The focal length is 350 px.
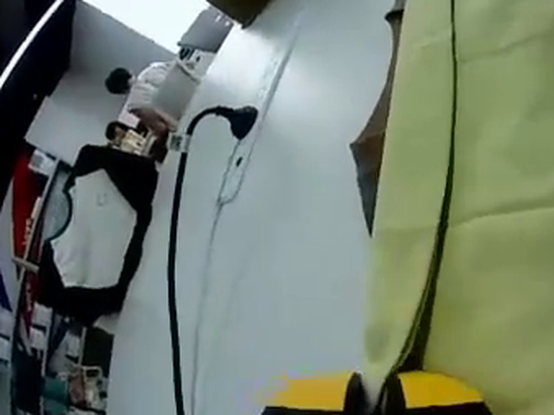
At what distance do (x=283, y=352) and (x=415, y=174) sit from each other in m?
0.116

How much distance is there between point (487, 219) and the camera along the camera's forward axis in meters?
0.099

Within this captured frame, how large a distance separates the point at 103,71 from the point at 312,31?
5316 millimetres

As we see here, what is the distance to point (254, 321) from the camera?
0.212 m

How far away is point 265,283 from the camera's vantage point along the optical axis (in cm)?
21.6

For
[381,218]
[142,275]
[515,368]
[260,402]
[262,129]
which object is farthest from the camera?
[142,275]

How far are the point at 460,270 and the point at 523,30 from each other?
0.371 feet

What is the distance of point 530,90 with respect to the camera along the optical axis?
100 millimetres

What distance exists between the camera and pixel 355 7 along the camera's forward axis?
0.289 metres

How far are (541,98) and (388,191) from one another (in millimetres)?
74

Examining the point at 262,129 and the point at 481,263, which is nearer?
the point at 481,263

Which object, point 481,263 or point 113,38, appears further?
point 113,38

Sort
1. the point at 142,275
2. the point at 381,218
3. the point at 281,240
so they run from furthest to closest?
the point at 142,275
the point at 281,240
the point at 381,218

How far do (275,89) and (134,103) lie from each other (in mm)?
2385

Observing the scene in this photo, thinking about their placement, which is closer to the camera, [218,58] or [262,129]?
[262,129]

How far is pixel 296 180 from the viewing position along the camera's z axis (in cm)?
23.2

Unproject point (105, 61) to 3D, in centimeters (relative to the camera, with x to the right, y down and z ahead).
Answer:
(-264.9, -204.4, 424.5)

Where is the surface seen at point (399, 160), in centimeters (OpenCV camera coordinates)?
(5.2, -2.0, 13.9)

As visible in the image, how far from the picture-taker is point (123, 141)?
8.977ft

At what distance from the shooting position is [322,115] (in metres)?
0.240

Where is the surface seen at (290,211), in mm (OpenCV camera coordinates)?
(8, 3, 223)

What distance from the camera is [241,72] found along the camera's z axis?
54.9cm

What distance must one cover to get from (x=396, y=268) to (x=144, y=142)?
9.655ft
